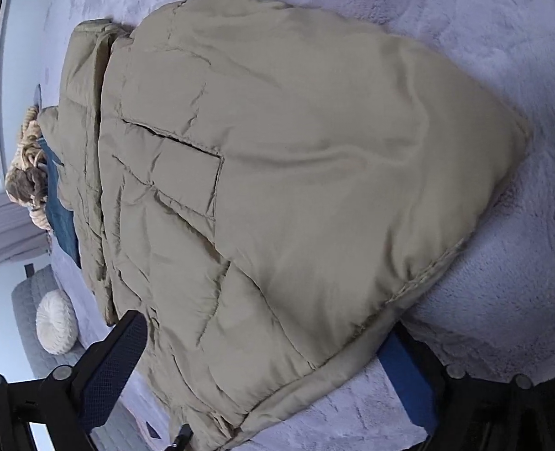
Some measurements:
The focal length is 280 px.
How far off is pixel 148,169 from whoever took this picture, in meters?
0.165 m
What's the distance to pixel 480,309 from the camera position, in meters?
0.077 m
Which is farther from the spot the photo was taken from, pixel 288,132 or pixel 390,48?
pixel 288,132
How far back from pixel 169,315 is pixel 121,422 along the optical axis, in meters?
0.736 m
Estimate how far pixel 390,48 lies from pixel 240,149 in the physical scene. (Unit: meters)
0.072 m
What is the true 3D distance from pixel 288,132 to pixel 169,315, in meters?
0.190 m
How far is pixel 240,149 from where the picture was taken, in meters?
0.113 m
